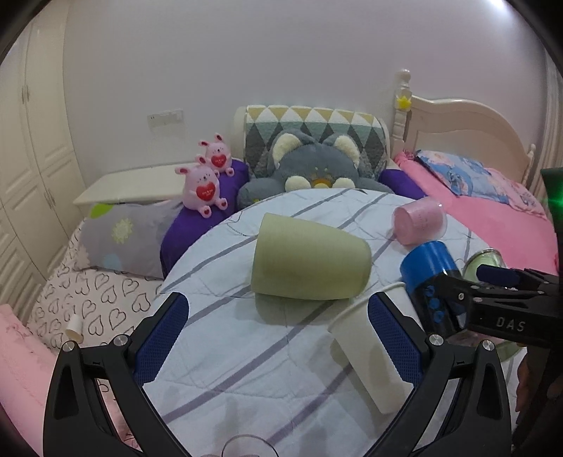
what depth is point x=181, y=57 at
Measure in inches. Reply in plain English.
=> Depth: 29.9 inches.
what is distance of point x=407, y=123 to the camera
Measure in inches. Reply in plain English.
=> It's about 36.3 inches away.
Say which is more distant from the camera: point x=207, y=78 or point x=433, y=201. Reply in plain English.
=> It's point x=207, y=78.
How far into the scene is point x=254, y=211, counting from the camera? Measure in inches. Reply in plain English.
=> 13.0 inches from the camera.
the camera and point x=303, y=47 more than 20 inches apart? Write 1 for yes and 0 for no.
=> 1
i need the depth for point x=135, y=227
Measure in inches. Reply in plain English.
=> Depth: 29.4 inches.
